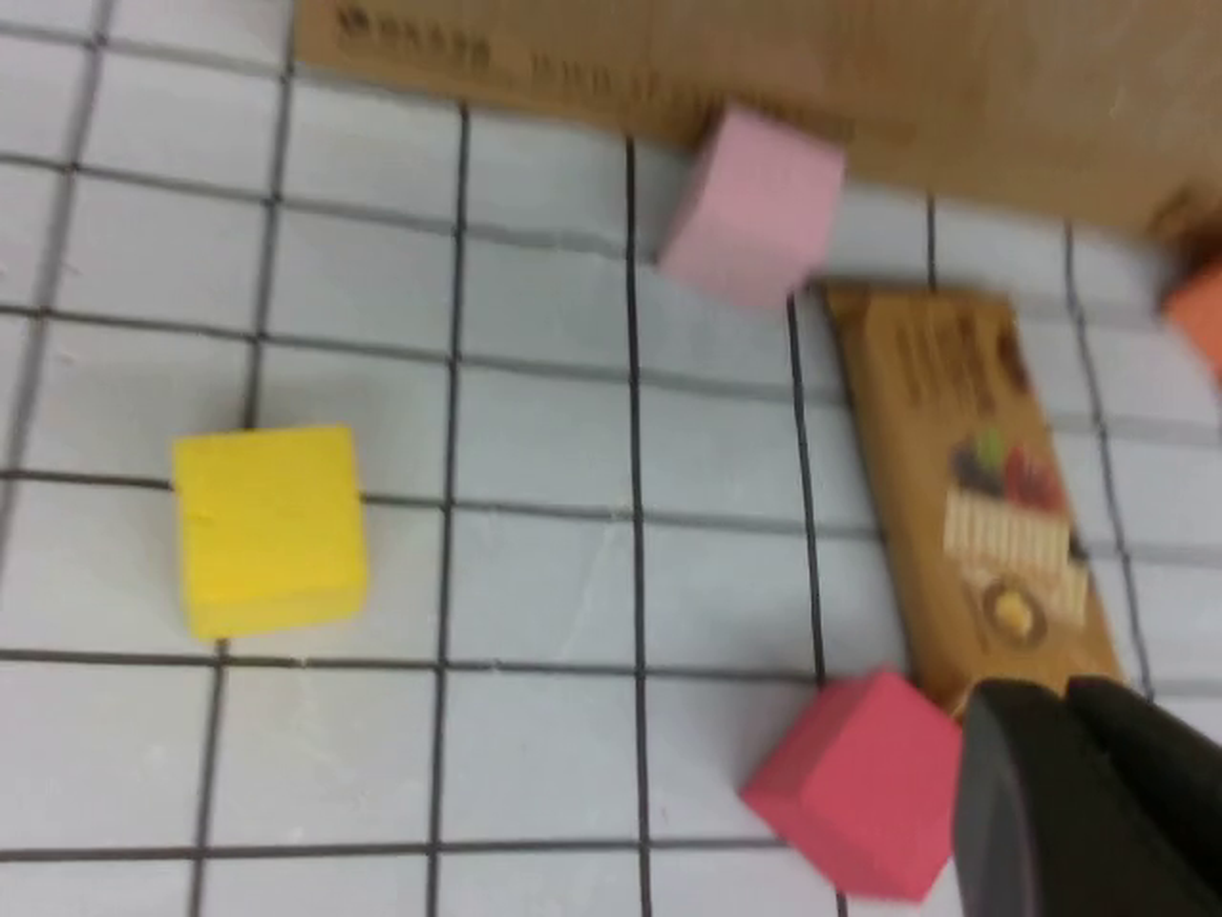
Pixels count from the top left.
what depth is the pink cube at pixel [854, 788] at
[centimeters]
26.0 centimeters
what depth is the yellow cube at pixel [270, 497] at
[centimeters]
24.7 centimeters
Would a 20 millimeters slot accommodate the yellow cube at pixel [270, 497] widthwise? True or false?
False
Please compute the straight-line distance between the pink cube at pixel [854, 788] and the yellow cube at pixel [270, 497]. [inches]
5.7 inches
